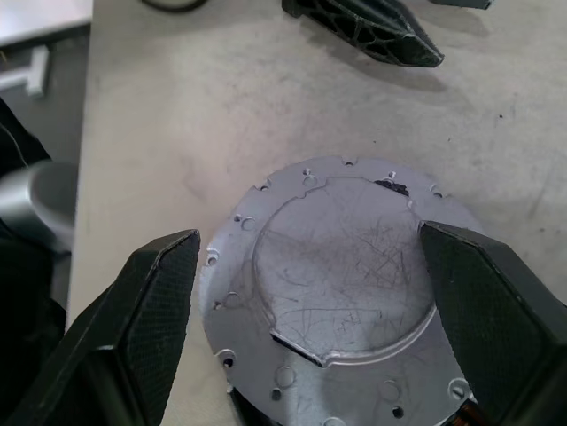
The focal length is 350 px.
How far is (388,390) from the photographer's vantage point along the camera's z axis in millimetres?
82

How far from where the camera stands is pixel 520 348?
0.201 ft

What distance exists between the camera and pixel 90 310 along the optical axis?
63 mm

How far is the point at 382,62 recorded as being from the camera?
0.193 meters

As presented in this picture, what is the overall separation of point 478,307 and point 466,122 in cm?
12.5

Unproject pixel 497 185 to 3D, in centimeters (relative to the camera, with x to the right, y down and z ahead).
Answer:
(9.4, -1.2, 15.0)

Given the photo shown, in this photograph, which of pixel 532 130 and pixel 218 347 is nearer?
pixel 218 347

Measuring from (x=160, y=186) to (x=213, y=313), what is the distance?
0.302 feet

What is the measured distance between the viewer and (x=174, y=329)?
7.9 cm

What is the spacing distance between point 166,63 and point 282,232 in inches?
6.38

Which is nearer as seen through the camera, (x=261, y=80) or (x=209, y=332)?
(x=209, y=332)

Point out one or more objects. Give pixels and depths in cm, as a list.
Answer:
- motor housing [341,287]: 9.6 cm

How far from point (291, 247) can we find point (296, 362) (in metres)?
0.031

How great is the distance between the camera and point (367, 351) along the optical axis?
0.284ft

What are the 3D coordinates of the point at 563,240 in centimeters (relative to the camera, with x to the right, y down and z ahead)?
(11.3, 1.1, 13.6)

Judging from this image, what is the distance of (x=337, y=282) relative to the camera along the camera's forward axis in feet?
0.316

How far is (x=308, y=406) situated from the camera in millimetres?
82
